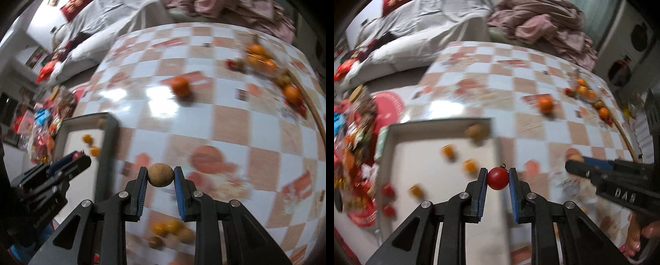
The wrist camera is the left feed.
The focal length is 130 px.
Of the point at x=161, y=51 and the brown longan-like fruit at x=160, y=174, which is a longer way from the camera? point at x=161, y=51
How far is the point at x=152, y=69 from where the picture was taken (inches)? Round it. 10
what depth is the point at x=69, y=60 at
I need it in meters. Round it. 1.06
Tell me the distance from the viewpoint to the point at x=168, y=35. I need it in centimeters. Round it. 30
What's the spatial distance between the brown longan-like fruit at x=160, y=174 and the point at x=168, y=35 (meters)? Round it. 0.41
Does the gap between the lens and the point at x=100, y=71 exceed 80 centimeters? No
